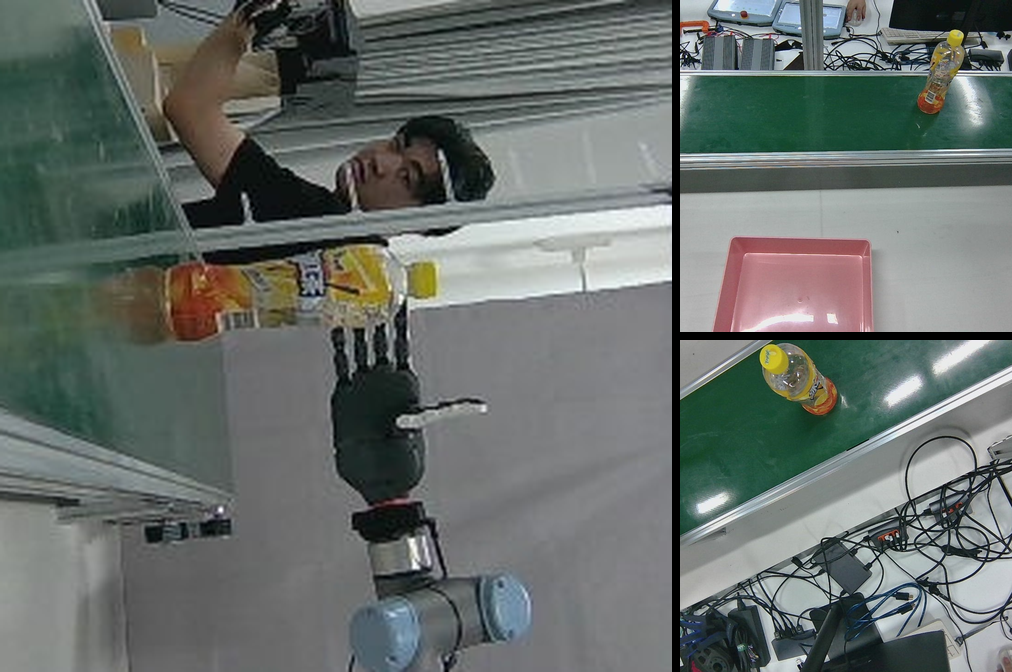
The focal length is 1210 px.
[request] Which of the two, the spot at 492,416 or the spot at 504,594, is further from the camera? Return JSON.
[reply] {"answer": "spot at 492,416"}
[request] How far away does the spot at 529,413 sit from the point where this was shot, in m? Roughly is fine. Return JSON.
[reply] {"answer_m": 1.9}
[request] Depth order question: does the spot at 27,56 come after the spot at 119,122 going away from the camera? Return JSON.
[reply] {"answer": false}
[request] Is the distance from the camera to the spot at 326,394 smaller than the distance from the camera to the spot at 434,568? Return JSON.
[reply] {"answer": false}
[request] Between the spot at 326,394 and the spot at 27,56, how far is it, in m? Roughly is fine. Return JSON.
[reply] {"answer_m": 1.4}
